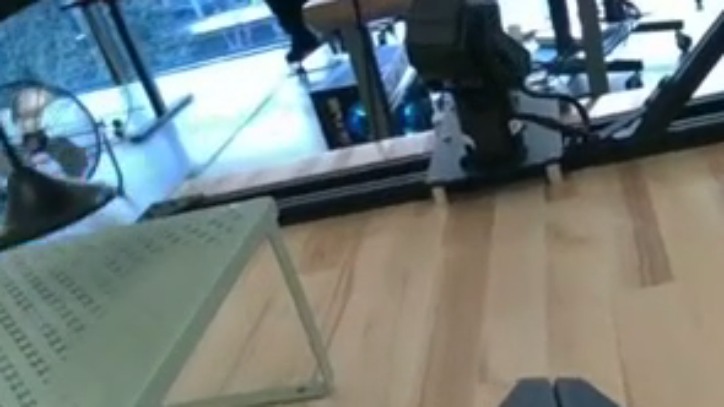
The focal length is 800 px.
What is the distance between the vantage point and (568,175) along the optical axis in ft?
2.440

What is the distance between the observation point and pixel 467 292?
23.79 inches

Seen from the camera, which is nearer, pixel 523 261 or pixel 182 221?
pixel 182 221

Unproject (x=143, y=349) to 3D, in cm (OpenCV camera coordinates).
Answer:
(-9.5, 6.5, 36.4)

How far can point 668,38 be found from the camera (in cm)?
376.1

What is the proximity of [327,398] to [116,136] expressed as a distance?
4.257m

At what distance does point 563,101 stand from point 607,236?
0.680 feet

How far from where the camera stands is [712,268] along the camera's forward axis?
20.88 inches

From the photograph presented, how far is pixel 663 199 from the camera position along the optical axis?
2.115 feet

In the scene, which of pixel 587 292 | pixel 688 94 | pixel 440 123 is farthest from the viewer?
pixel 440 123

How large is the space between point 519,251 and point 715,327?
0.198m

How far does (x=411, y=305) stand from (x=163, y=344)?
283mm

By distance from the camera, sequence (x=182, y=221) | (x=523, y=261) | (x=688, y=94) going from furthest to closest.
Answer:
(x=688, y=94) > (x=523, y=261) > (x=182, y=221)

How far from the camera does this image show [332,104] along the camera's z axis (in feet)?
9.130

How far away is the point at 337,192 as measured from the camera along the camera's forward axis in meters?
0.823

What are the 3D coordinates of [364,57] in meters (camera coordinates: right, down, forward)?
(0.014, -0.365, 2.073)

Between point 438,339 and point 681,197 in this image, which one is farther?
point 681,197

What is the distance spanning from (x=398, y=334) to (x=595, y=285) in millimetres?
148

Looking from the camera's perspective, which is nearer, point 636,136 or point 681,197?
point 681,197

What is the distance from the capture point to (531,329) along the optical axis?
53.3 centimetres

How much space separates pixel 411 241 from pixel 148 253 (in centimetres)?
29.8

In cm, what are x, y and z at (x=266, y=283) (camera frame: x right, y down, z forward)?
(-8.3, 7.2, 72.8)

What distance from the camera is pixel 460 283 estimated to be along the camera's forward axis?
620mm
